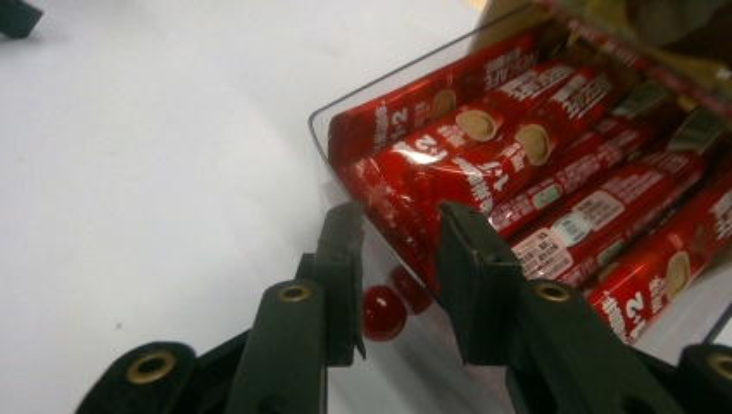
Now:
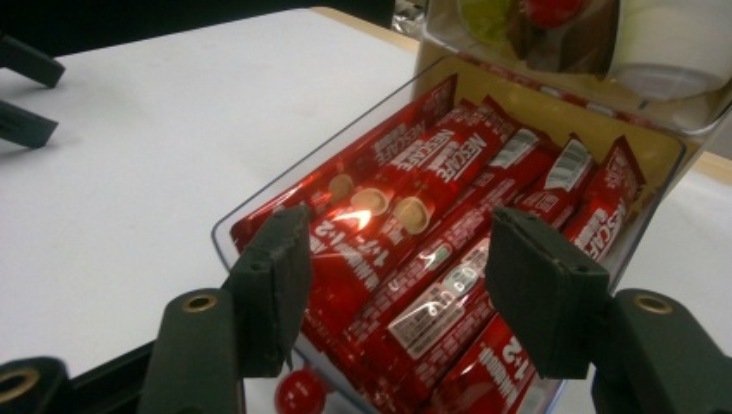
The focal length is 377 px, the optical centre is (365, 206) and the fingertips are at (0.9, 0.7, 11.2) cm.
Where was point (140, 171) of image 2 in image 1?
[134, 88]
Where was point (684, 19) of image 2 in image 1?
out of view
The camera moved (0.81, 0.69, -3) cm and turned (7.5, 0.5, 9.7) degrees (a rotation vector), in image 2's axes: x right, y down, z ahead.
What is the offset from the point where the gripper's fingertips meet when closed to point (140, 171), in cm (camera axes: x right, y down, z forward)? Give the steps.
Match in image 1: (134, 88)
Lens distortion: small
With the camera's turn undone = (134, 88) rotated by (-7.5, -0.5, -9.7) degrees = (123, 179)
Shift in x = 123 - 140 = -17 px
Pixels from centre = 123 - 365 = -242 px
Depth = (focal length * move right - pixels from centre * move ahead) / shift = (377 * 0.81 - (-242) * (-3)) / (-17) = (305.37 - 726) / (-17) = -420.63 / (-17) = 24.7 cm
Right of the camera = (x - centre x) * depth / focal length = (140 - 365) * 24.7 / 377 = -14.7 cm
Down from the camera = (y - centre y) * depth / focal length = (171 - 206) * 24.7 / 377 = -2.3 cm
From the fingertips = (right, down, depth) - fingertips = (-14.7, -2.3, 24.7) - (0.9, 0.7, 11.2) = (-15.6, -3.0, 13.5) cm
Would the fingertips close on that exact spot? no
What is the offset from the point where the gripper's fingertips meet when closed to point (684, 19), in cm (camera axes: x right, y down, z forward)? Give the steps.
Match in image 1: out of view, so can't triangulate
Depth by eye: about 11.8 cm
Right of the camera = (x - centre x) * depth / focal length = (684 - 365) * 11.8 / 377 = 10.0 cm
Down from the camera = (y - centre y) * depth / focal length = (19 - 206) * 11.8 / 377 = -5.9 cm
From the fingertips = (right, down, depth) - fingertips = (10.0, -5.9, 11.8) - (0.9, 0.7, 11.2) = (9.1, -6.6, 0.6) cm
Would the fingertips close on that exact spot? no
